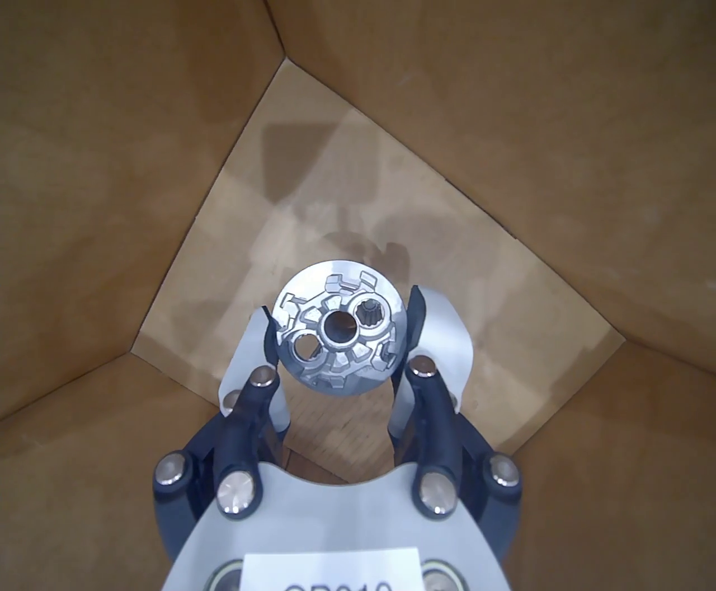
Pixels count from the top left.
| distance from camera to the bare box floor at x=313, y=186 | 16 centimetres |
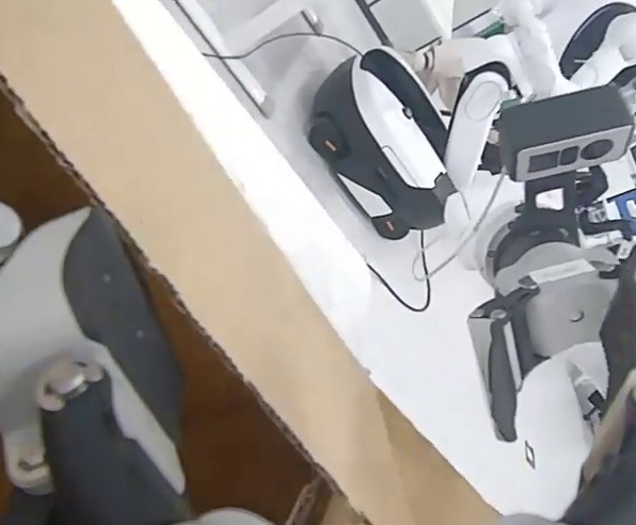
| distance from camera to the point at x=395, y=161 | 177 centimetres |
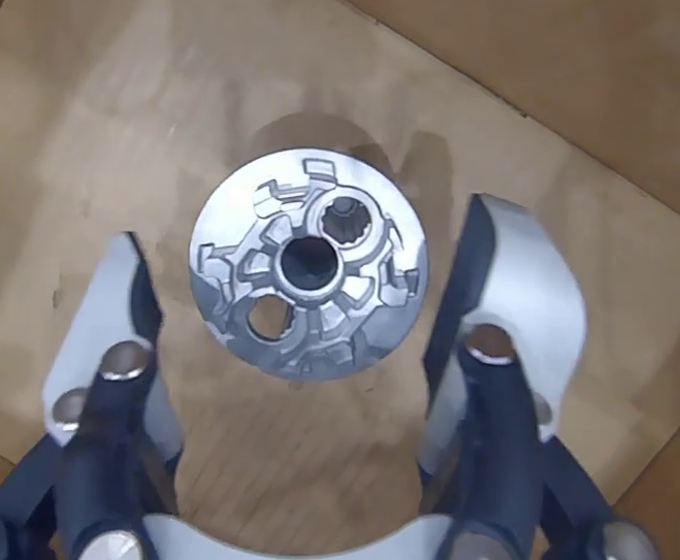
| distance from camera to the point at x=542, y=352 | 9 centimetres |
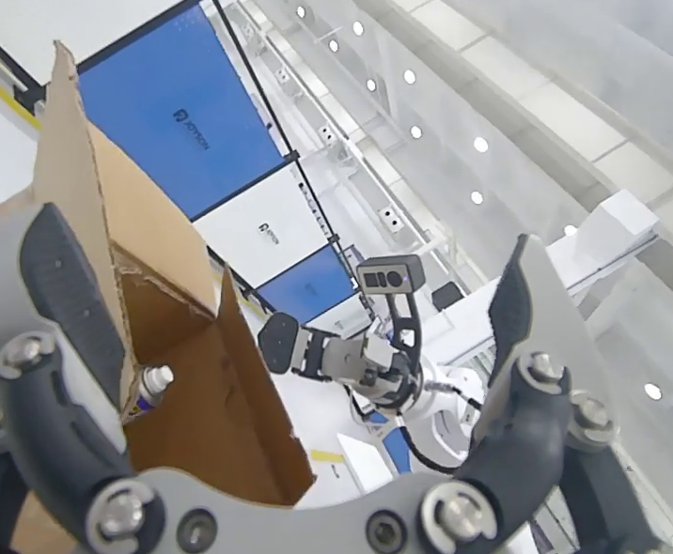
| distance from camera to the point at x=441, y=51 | 735 centimetres |
